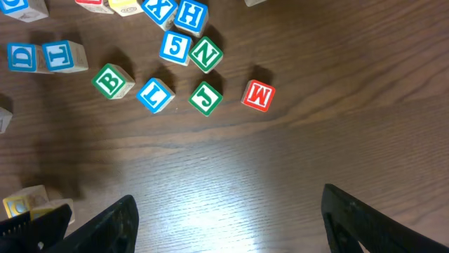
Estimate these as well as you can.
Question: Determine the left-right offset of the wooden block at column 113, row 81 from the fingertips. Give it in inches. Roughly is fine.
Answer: left: 5

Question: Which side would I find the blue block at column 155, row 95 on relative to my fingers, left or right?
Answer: left

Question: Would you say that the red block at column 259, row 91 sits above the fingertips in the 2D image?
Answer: Yes

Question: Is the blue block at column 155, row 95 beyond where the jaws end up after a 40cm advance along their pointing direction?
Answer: No

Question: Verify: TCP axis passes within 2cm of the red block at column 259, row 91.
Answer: No

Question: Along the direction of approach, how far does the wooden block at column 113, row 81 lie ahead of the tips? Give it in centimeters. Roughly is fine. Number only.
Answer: 18

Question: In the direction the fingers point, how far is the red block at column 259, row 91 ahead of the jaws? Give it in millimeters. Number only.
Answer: 184

